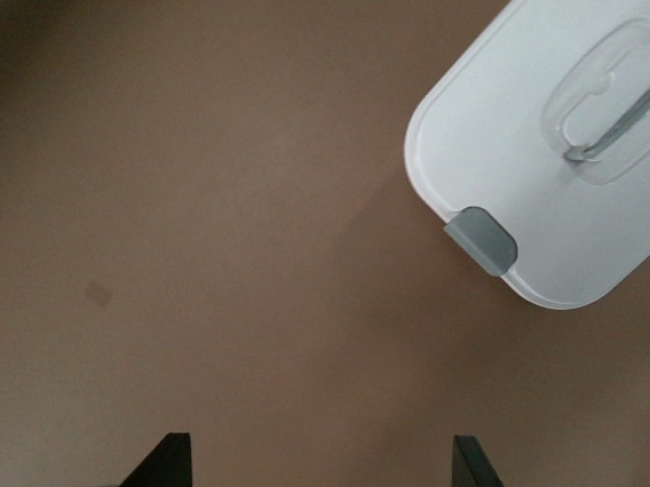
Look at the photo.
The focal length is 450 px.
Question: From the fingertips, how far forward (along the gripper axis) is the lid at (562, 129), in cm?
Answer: around 20.2cm

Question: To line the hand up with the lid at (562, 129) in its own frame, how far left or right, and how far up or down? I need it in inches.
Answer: 7.0in to the right, 6.4in up

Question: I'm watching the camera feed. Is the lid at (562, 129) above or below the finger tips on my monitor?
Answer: above

